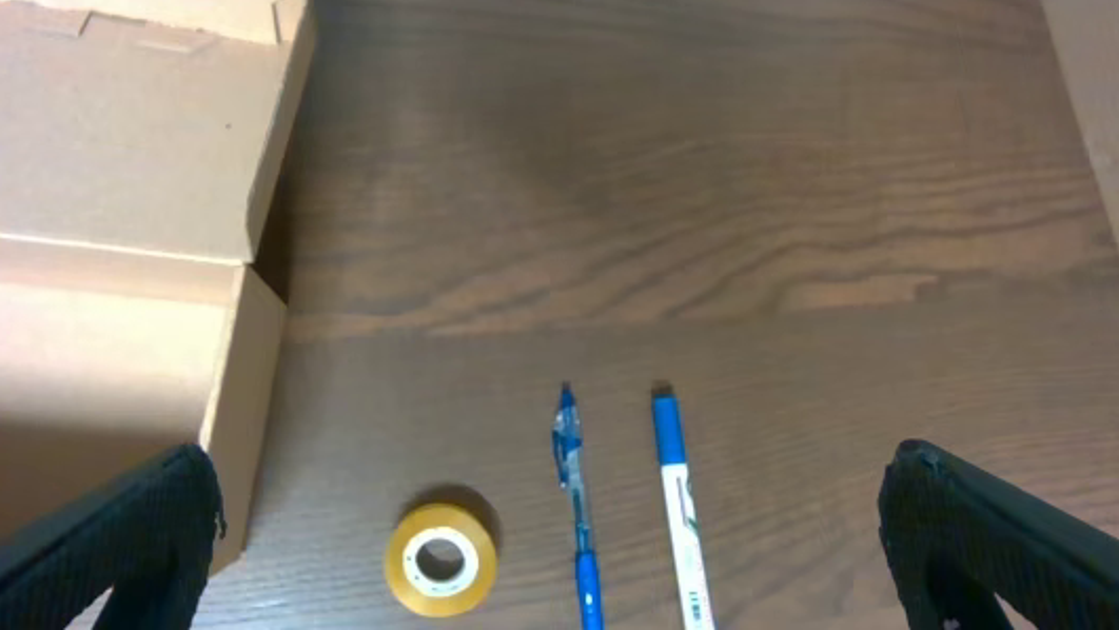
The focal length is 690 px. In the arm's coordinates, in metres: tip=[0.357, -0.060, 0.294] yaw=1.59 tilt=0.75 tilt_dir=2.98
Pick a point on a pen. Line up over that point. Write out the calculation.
Pen: at (565, 439)
Where the gripper would land: (454, 471)
Gap right in the image ~ 0.061 m
Gap up in the image ~ 0.018 m
Image right, in the arm's axes = (cos(yaw), sin(yaw)) = (cos(1.59), sin(1.59)) = (-0.019, 1.000)
Image up, in the arm's axes = (-sin(yaw), cos(yaw)) = (-1.000, -0.019)
Move = gap right * image right + gap up * image up = 0.061 * (-0.019, 1.000) + 0.018 * (-1.000, -0.019) = (-0.019, 0.061) m
Target = tip + move = (0.357, -0.060) + (-0.019, 0.061) = (0.338, 0.001) m
Length of the move = sqrt((-0.019)**2 + 0.061**2) = 0.064 m
Lined up before the move (within 0.02 m)? 0.064 >= 0.02, so no
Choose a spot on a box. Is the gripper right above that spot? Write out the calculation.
Box: at (93, 68)
Where the gripper would land: (454, 471)
Gap right in the image ~ -0.186 m
Gap up in the image ~ 0.186 m
Image right, in the arm's axes = (cos(yaw), sin(yaw)) = (cos(1.59), sin(1.59)) = (-0.019, 1.000)
Image up, in the arm's axes = (-sin(yaw), cos(yaw)) = (-1.000, -0.019)
Move = gap right * image right + gap up * image up = -0.186 * (-0.019, 1.000) + 0.186 * (-1.000, -0.019) = (-0.182, -0.190) m
Target = tip + move = (0.357, -0.060) + (-0.182, -0.190) = (0.175, -0.250) m
Length of the move = sqrt((-0.182)**2 + (-0.190)**2) = 0.263 m
Lined up (within 0.02 m)? 0.263 >= 0.02, so no
